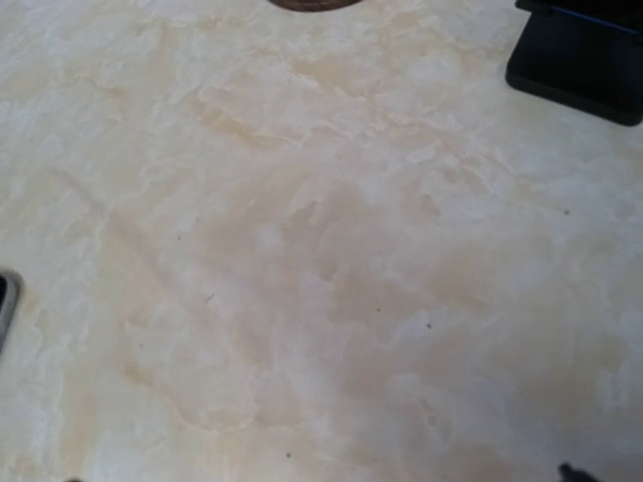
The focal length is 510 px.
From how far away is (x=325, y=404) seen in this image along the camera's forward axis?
19.4 centimetres

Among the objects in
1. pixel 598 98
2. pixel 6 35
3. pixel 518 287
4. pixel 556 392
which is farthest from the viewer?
pixel 6 35

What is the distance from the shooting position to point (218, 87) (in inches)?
11.08

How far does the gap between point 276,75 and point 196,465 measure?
201mm

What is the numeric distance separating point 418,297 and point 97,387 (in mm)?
148

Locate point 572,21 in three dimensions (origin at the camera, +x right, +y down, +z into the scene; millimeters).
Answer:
(134, -115, 239)

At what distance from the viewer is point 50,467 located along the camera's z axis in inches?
8.11

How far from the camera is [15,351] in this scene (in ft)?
0.776

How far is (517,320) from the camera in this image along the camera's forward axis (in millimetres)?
191

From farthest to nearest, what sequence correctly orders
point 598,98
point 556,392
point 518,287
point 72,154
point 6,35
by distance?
point 6,35, point 72,154, point 598,98, point 518,287, point 556,392

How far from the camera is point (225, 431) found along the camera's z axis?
7.78 inches

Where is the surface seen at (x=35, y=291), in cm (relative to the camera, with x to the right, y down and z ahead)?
(-14.8, 2.7, 25.0)

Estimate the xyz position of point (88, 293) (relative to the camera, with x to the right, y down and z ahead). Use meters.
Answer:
(-0.113, 0.026, 0.241)

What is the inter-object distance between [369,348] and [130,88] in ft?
0.715

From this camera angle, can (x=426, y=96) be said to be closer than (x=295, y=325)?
No

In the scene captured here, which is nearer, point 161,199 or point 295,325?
point 295,325

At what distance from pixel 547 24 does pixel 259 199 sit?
0.573ft

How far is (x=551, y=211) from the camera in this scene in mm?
207

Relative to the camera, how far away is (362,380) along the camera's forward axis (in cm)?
19.5

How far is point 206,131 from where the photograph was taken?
10.59 inches

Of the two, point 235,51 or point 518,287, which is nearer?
point 518,287

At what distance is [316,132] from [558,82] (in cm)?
12.0

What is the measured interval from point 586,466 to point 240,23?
0.970 feet
